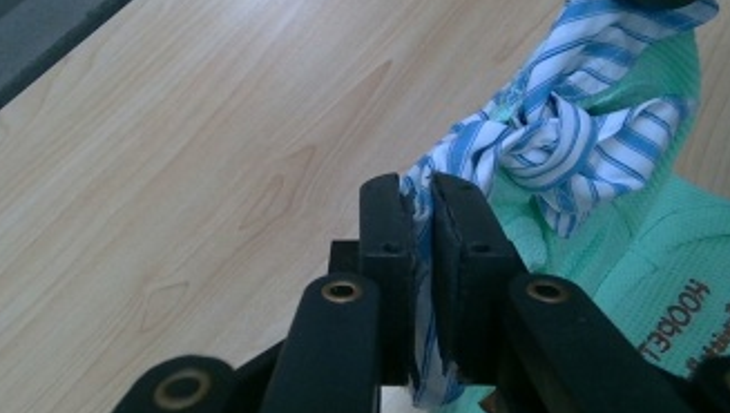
Question: How far back from the lens is the spot at (371, 81), in centimeters?
Answer: Around 28.5 centimetres.

Question: Which has the lower depth value, the spot at (222, 344) or the blue-and-white striped cloth at (563, 130)?
Answer: The blue-and-white striped cloth at (563, 130) sits closer.

Question: Distance of the spot at (246, 186) from the lens, in centimeters?
Answer: That's 26.6 centimetres.

Question: Could you figure out which of the spot at (126, 1) and the spot at (266, 311) is farther away?
Answer: The more distant is the spot at (126, 1).

Question: The spot at (112, 114) is how far from the camera, in centimeters?
Answer: It's roughly 29.6 centimetres from the lens.

